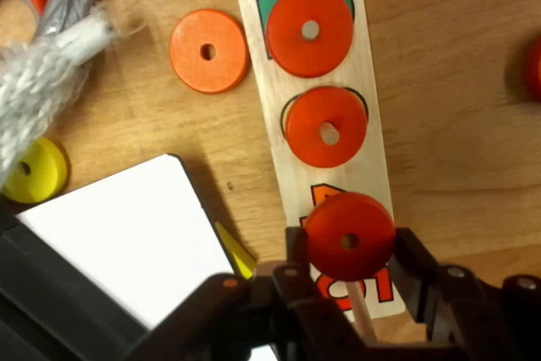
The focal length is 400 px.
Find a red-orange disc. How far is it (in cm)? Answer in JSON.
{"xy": [350, 224], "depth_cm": 15.3}
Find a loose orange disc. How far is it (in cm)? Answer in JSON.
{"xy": [192, 53], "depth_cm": 18.4}
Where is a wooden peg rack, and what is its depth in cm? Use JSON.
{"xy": [357, 179], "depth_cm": 20.4}
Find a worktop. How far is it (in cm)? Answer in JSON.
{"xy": [474, 165], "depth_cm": 20.7}
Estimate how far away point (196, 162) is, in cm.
20.8
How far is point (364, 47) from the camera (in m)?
0.19
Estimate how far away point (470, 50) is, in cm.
19.1
